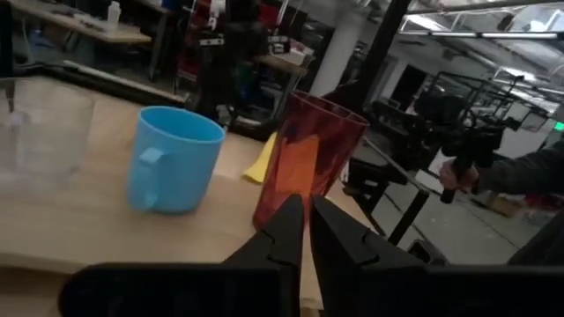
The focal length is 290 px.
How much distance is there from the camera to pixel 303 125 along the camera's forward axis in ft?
0.871

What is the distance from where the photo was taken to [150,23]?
399.4cm

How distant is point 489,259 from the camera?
9.303 ft

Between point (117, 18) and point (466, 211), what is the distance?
15.111 feet

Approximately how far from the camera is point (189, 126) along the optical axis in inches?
12.96

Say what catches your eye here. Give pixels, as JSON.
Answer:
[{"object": "clear cup", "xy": [40, 132]}]

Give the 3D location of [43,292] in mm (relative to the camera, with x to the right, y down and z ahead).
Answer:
(-190, 103, 223)

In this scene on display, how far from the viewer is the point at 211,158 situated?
0.286 m

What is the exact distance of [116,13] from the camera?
201.6cm

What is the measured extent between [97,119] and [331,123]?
0.467 meters

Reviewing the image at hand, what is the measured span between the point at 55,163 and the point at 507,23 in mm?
5178

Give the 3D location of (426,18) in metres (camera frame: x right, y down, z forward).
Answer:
(2.221, -2.221, 4.394)

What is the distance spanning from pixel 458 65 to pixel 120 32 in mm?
4530

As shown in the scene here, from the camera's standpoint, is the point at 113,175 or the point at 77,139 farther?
the point at 113,175

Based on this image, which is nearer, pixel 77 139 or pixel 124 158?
pixel 77 139

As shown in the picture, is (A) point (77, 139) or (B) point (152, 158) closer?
(B) point (152, 158)

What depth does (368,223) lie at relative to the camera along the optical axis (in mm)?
570

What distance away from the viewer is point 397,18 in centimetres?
65.8
